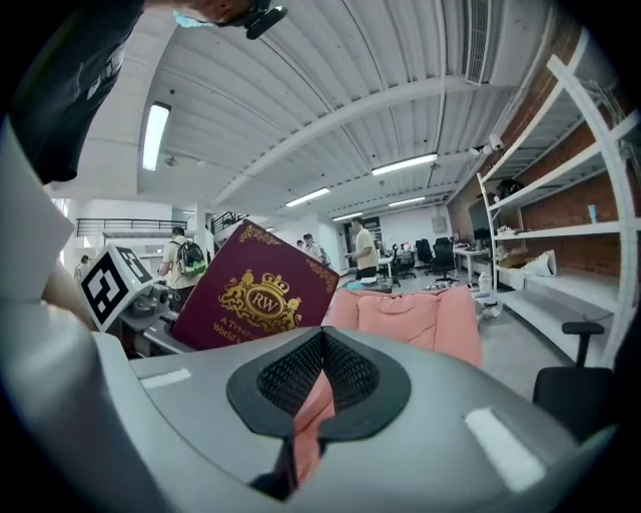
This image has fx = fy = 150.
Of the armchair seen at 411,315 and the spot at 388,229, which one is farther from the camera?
The spot at 388,229.
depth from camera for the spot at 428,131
About 1.83 m.
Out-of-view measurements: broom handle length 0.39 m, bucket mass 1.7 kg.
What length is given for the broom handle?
0.39 m
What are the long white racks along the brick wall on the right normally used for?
They are normally used for storing things on their shelves.
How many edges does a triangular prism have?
Nine edges
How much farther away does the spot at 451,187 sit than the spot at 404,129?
About 2.00 m.
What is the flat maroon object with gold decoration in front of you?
It is a book with a maroon cover.
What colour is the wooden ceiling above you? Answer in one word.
White, though the ceiling looks like ribbed metal panels rather than wood.
